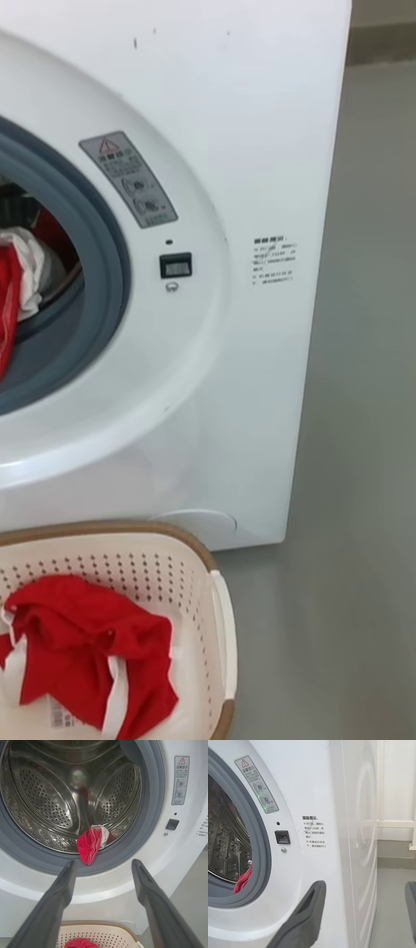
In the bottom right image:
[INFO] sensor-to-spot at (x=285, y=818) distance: 317 millimetres
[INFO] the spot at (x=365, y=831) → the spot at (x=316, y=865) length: 187 millimetres
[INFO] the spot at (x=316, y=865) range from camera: 308 millimetres
